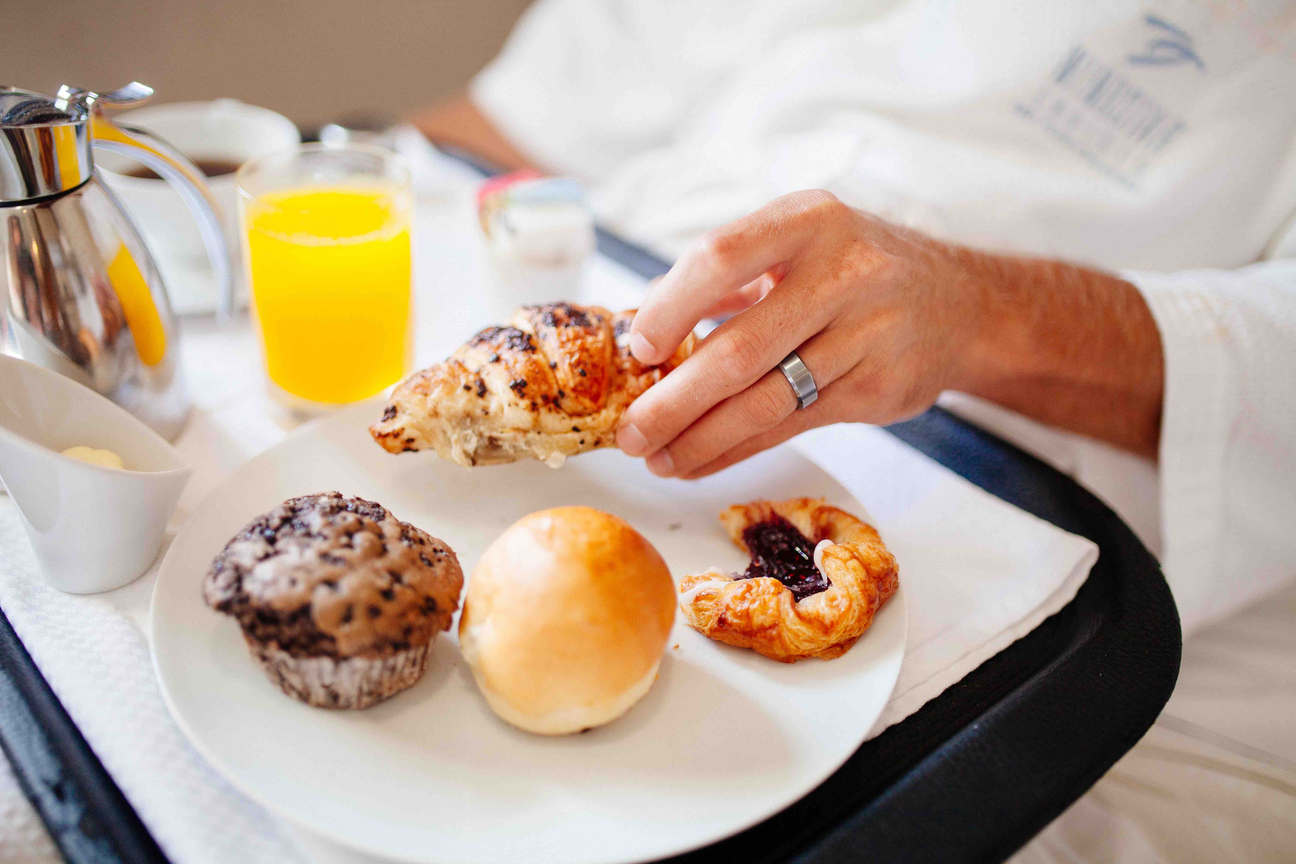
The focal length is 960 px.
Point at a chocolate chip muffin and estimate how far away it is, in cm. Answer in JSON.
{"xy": [337, 599], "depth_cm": 23.8}
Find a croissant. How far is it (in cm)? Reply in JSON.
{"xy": [525, 389], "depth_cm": 31.0}
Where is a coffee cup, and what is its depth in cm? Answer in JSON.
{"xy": [217, 158], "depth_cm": 43.4}
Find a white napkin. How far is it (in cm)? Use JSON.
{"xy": [957, 548], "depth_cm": 33.3}
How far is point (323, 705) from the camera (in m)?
0.25
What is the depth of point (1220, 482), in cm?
38.4
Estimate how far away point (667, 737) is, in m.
0.26
